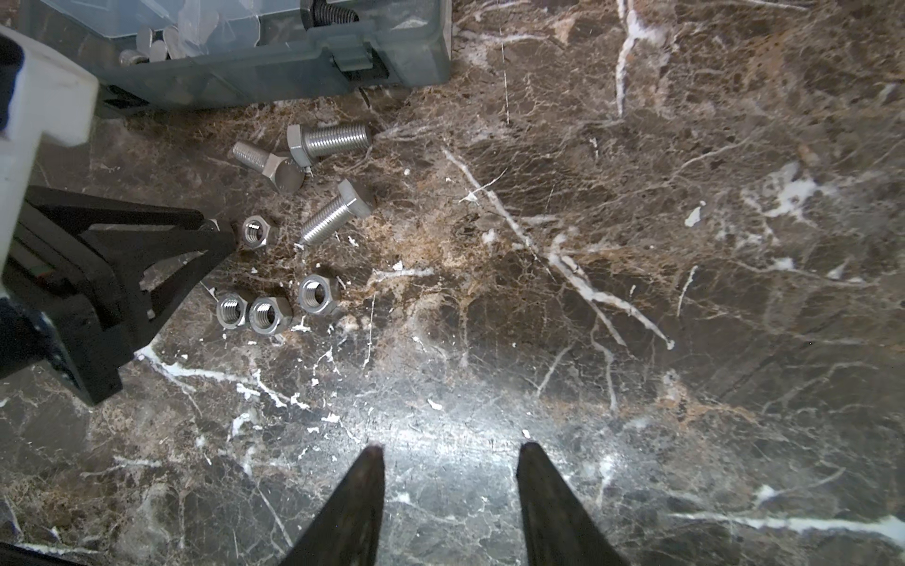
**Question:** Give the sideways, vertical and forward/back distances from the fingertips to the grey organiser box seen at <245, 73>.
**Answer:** 12.7 cm left, 10.7 cm up, 16.2 cm forward

